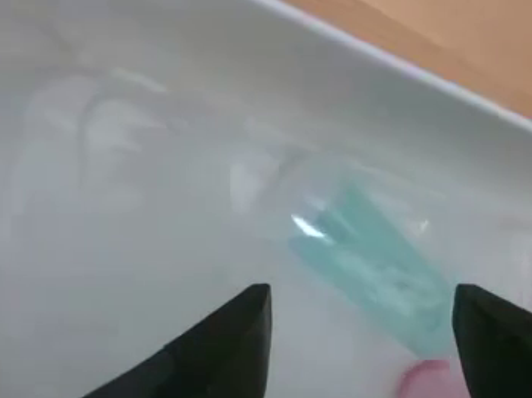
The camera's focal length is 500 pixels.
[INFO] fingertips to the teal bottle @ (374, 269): 1.8 inches
